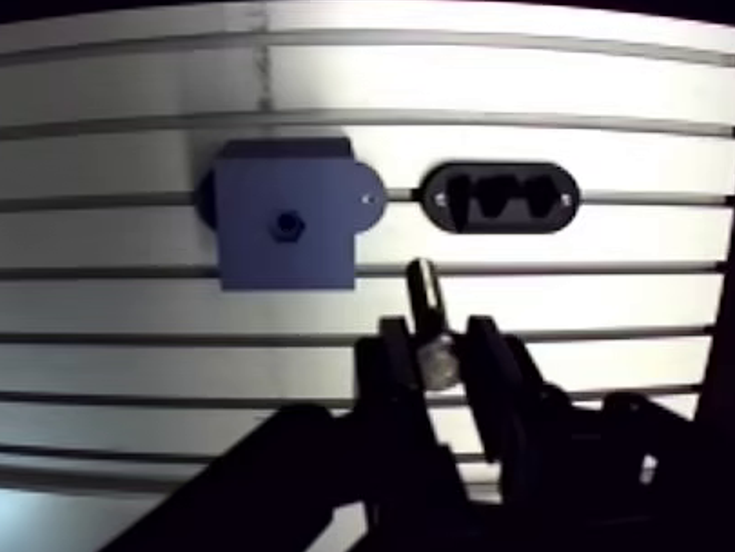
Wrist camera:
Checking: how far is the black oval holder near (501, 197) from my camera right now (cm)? Its depth is about 42.5 cm.
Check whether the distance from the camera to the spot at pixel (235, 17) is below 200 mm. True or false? false
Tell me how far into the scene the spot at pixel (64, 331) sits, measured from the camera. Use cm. The camera is 45.8 cm from the spot at pixel (64, 331).
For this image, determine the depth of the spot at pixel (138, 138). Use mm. About 417 mm from the camera.
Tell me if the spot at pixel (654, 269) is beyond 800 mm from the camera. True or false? false
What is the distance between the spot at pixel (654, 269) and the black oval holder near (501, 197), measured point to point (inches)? Best guess: 5.5 in.
